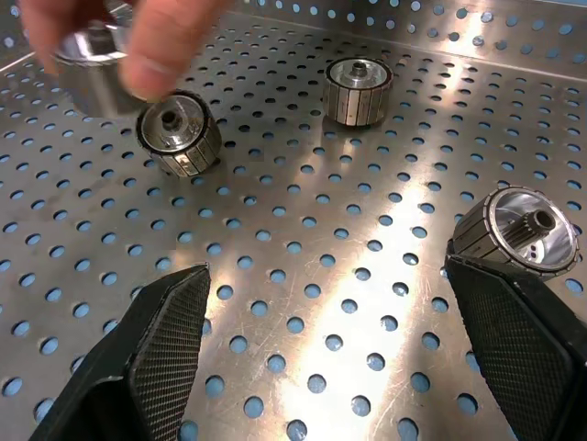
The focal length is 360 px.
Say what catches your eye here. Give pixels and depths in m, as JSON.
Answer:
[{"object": "steel tray", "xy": [303, 302], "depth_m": 0.160}]

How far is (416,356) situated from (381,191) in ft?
0.283

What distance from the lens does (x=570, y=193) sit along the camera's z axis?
0.193 metres

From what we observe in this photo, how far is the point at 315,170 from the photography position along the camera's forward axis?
20.6cm

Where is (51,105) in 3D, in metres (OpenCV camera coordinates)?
(-0.173, -0.084, 0.256)

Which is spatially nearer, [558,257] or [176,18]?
[176,18]

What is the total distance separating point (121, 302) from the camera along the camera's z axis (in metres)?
0.163

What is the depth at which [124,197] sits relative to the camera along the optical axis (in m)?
0.201

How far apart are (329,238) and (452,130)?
11.2 cm

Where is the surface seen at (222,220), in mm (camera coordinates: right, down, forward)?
(-37, -1, 187)

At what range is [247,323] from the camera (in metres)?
0.155

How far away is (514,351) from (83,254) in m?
0.183

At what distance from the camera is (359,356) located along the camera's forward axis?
0.145 meters

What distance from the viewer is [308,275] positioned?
16.8cm

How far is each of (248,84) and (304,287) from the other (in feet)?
0.534

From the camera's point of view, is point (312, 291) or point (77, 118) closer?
point (312, 291)

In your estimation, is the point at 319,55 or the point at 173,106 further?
the point at 319,55

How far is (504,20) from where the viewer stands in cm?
25.0
